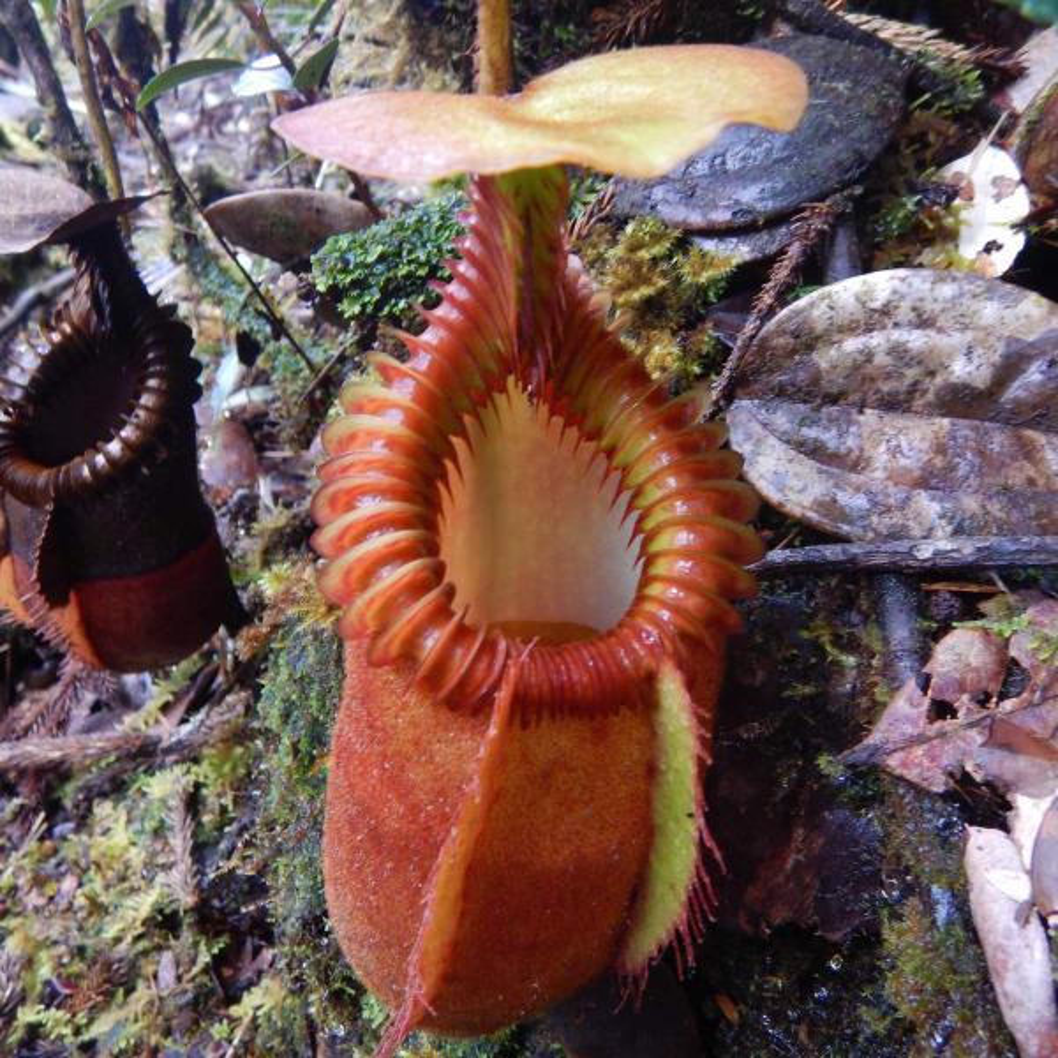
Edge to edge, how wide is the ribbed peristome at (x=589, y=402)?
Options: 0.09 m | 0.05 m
0.09 m
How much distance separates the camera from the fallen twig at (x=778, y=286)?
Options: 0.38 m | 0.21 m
0.38 m
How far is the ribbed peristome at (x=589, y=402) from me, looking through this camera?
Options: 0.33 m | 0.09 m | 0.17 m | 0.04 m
0.33 m
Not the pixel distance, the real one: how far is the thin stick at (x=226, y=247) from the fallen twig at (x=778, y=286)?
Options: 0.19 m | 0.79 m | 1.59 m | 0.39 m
0.19 m
